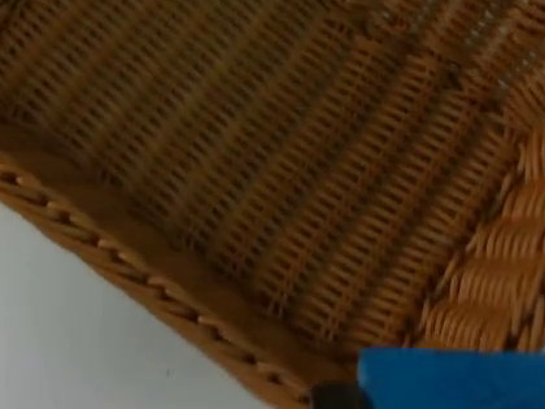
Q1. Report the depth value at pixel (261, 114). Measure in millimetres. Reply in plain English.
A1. In this image, the depth of pixel (261, 114) is roughly 360 millimetres.

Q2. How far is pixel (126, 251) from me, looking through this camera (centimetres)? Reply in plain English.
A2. The distance between the lens and pixel (126, 251) is 28.5 centimetres.

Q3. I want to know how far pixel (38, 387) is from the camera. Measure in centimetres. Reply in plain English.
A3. From the lens, pixel (38, 387) is about 33.1 centimetres away.

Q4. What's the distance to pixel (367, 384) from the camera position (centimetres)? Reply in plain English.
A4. From where the picture was taken, pixel (367, 384) is about 11.3 centimetres away.

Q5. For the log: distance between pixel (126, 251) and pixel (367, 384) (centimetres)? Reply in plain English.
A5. Measured in 3D, the distance from pixel (126, 251) to pixel (367, 384) is 18.5 centimetres.

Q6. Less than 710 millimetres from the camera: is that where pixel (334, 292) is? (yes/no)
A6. yes

